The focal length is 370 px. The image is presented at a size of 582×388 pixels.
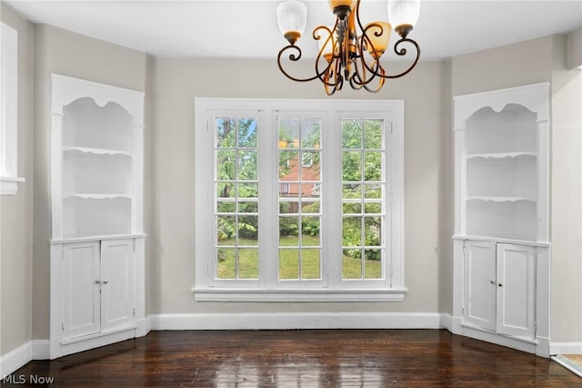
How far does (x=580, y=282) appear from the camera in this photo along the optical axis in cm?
315

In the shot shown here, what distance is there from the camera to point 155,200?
12.1 feet

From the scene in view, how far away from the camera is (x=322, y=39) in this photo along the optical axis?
217 centimetres

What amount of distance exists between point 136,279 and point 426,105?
328 centimetres

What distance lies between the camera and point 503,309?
3316 mm

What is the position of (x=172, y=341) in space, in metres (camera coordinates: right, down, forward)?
(-1.08, 1.34, 3.40)

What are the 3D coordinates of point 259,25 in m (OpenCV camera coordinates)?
(-0.25, -1.33, 2.98)

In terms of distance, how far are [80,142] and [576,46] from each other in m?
4.36

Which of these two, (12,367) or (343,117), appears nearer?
(12,367)

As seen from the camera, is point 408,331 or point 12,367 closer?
point 12,367

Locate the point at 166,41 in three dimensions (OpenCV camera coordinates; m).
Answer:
(-1.09, -1.34, 3.30)

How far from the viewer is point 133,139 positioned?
3525mm

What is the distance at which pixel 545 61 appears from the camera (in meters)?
3.17

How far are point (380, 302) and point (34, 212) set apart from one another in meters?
3.19

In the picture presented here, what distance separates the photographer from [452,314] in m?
3.65

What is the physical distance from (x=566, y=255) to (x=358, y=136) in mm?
2060

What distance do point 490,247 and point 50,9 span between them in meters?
4.10

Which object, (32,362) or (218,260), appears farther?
(218,260)

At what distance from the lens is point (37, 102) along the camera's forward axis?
3.04 m

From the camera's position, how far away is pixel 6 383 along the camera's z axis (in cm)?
266

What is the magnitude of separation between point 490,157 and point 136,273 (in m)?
3.44
